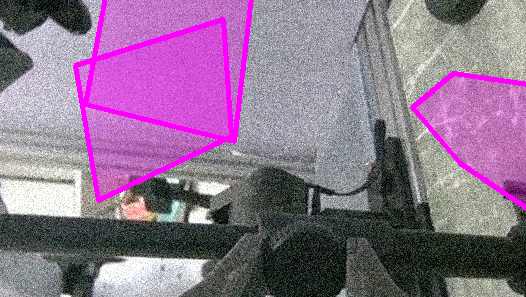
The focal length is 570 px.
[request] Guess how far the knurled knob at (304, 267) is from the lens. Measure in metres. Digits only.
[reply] 0.138
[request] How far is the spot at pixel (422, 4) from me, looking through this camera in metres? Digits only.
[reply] 0.476
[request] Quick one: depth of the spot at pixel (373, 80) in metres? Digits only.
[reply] 0.572
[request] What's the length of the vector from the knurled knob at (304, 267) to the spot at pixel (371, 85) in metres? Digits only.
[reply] 0.460
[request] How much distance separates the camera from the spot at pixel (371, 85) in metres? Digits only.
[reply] 0.576
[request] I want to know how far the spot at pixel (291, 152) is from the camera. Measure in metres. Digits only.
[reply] 0.815
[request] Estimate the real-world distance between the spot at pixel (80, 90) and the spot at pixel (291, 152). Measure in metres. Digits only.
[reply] 0.290
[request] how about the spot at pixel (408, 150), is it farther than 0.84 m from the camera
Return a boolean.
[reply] false
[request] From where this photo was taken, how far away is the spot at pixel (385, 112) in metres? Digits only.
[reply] 0.529
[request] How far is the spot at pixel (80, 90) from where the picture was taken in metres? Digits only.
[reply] 0.731
